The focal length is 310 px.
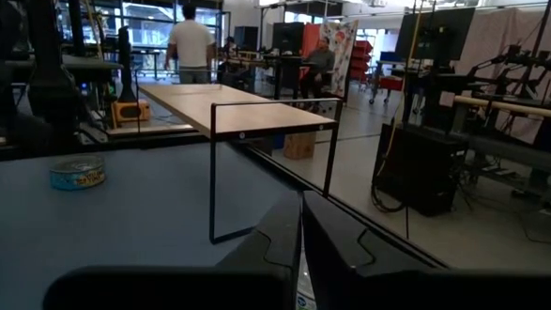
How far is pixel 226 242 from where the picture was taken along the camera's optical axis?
39.5cm

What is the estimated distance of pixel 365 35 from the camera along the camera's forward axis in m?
4.648

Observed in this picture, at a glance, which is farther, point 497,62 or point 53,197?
point 497,62

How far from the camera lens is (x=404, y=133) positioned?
7.668 feet

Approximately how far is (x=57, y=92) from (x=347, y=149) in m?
3.237

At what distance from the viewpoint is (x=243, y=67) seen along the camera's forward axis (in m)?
4.226

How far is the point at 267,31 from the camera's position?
4443mm

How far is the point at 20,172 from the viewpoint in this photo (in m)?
0.539

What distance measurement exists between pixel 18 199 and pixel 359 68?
4726mm

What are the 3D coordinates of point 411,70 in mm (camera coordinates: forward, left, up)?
(2833, -1261, 780)

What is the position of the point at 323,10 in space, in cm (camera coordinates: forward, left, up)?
(453.3, -71.3, 215.4)

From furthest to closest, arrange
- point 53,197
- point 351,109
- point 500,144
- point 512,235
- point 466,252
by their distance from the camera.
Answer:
point 351,109 > point 500,144 > point 512,235 > point 466,252 > point 53,197

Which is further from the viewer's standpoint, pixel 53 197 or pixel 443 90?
pixel 443 90

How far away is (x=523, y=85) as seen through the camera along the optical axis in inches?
101.18

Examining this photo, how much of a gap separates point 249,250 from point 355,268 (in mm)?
21

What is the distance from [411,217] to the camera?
2.184m

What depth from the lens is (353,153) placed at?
11.344 ft

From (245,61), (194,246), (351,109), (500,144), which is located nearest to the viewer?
(194,246)

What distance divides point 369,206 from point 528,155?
1.146 meters

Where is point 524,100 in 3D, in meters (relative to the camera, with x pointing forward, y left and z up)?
(2.313, -1.878, 0.415)

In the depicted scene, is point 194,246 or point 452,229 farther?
point 452,229

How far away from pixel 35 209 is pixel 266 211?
33.5 centimetres

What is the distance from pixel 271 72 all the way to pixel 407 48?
79.03 inches
